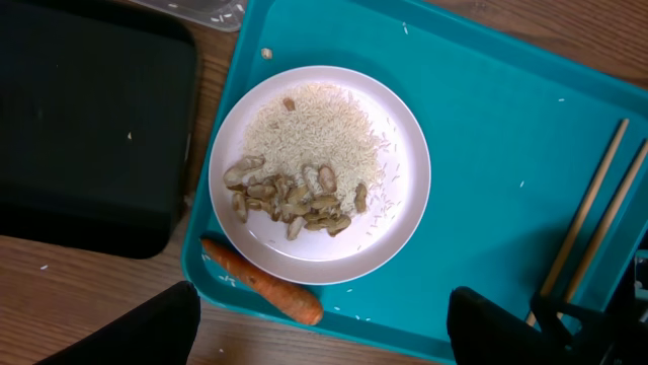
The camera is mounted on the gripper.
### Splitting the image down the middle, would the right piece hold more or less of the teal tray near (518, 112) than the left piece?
more

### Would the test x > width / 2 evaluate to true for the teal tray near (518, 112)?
yes

